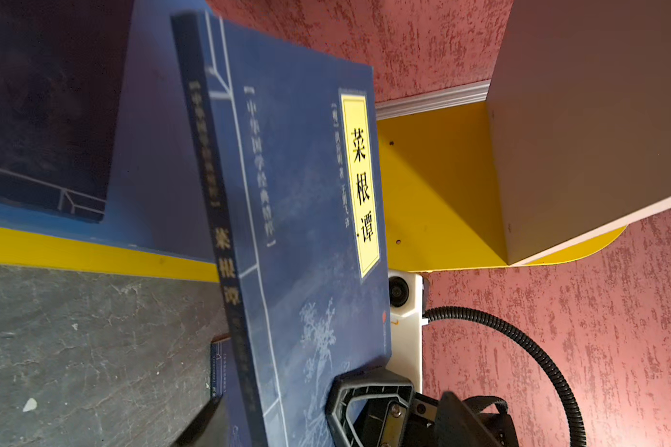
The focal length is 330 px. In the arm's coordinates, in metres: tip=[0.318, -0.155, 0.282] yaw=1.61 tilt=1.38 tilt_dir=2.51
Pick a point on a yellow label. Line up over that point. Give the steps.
Yellow label: pixel (363, 195)
Where the gripper would land: (252, 413)
Gap right in the image ≈ 0.057 m
Gap up in the image ≈ 0.097 m
Image right, in the arm's axes = (cos(yaw), sin(yaw)) = (cos(1.61), sin(1.61)) = (-0.039, 0.999)
Image up, in the arm's axes = (-sin(yaw), cos(yaw)) = (-0.999, -0.039)
Move = gap right * image right + gap up * image up = 0.057 * (-0.039, 0.999) + 0.097 * (-0.999, -0.039) = (-0.099, 0.053) m
New position = tip + move = (0.318, -0.155) + (-0.099, 0.053) = (0.219, -0.102) m
Distance to move = sqrt((-0.099)^2 + 0.053^2) = 0.112 m
Lined up before the move (within 0.02 m)? 0.112 >= 0.02, so no
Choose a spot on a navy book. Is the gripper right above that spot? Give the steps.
Navy book: pixel (280, 106)
Where the gripper would land: (252, 413)
Gap right in the image ≈ -0.027 m, after correcting for the viewing angle (in raw pixels, the point is right of the landing spot)
Gap up in the image ≈ 0.086 m
Image right, in the arm's axes = (cos(yaw), sin(yaw)) = (cos(1.61), sin(1.61)) = (-0.039, 0.999)
Image up, in the arm's axes = (-sin(yaw), cos(yaw)) = (-0.999, -0.039)
Move = gap right * image right + gap up * image up = -0.027 * (-0.039, 0.999) + 0.086 * (-0.999, -0.039) = (-0.085, -0.030) m
New position = tip + move = (0.318, -0.155) + (-0.085, -0.030) = (0.233, -0.185) m
Distance to move = sqrt((-0.085)^2 + (-0.030)^2) = 0.090 m
Lined up (within 0.02 m)? 0.090 >= 0.02, so no
